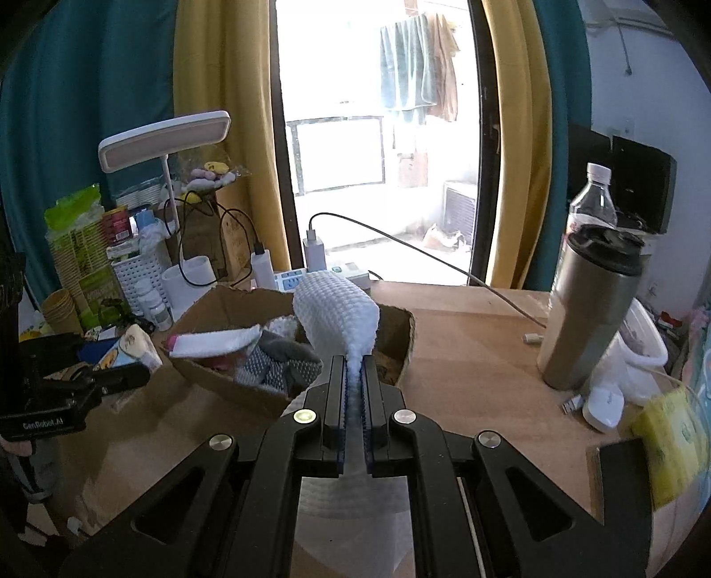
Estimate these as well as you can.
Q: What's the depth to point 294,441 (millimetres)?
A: I'd estimate 66 mm.
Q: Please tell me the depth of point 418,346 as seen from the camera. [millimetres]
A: Roughly 321 mm from the viewpoint.
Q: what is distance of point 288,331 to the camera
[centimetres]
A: Roughly 27.6 cm.
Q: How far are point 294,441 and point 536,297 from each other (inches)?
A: Around 17.4 in.
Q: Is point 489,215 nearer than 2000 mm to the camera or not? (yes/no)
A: yes
